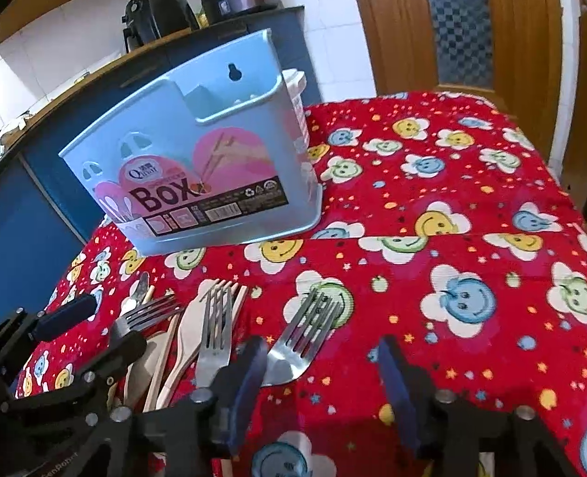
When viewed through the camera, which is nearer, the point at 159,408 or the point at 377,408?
the point at 377,408

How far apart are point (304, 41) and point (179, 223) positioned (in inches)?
51.99

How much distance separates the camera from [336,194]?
0.762 ft

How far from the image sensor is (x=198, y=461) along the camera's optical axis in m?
0.049

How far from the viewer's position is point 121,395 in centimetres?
14.6

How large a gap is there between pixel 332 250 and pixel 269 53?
13.3 cm

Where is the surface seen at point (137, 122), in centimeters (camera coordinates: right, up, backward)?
(-9.8, 7.4, -14.9)

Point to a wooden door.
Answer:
[459, 17]

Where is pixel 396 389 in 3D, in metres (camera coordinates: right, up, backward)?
(0.034, -0.051, -0.081)

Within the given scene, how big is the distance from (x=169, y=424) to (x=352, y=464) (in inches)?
2.96

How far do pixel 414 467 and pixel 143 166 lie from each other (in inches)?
8.79

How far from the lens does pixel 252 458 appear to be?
10.1cm

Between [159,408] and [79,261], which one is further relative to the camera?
[79,261]

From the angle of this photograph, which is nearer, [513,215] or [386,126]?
[513,215]

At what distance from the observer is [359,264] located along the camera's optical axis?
15.0cm

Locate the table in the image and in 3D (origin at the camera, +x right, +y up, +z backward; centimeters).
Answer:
(482,235), at (10.8, 0.4, -13.8)

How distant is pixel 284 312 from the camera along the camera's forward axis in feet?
0.503

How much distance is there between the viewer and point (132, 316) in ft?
0.574

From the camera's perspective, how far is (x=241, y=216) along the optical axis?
205mm
